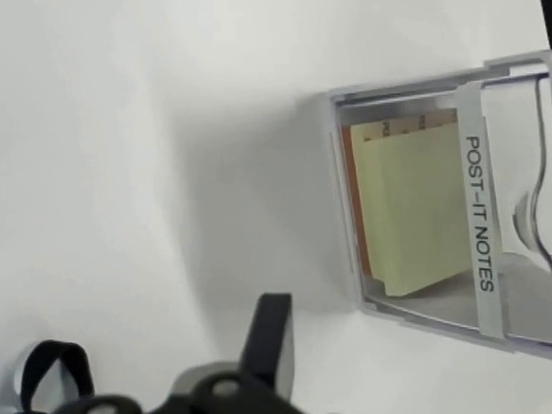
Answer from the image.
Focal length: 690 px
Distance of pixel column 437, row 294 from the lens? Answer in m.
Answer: 0.324 m
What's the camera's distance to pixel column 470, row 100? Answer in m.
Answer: 0.257 m
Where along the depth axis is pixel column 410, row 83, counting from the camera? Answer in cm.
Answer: 29.0 cm
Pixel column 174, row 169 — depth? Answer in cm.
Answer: 30.3 cm
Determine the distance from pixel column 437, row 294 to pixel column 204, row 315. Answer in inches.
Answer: 4.3 in
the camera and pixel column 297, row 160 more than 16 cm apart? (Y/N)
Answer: Y
